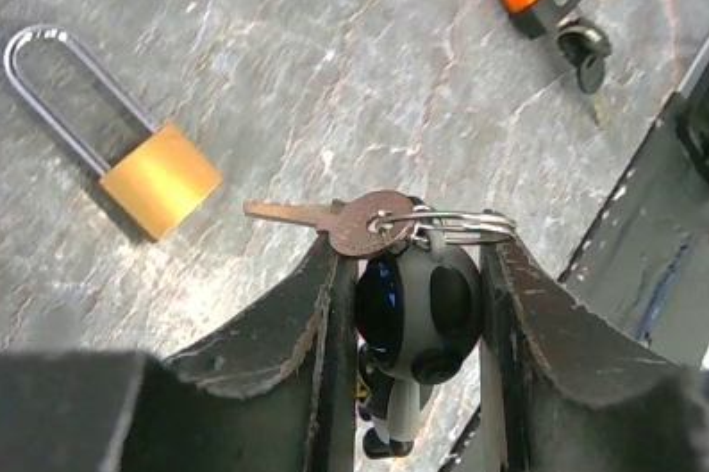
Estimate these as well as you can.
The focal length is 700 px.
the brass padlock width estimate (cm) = 2.4
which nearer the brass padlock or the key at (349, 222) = key
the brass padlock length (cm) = 7.4
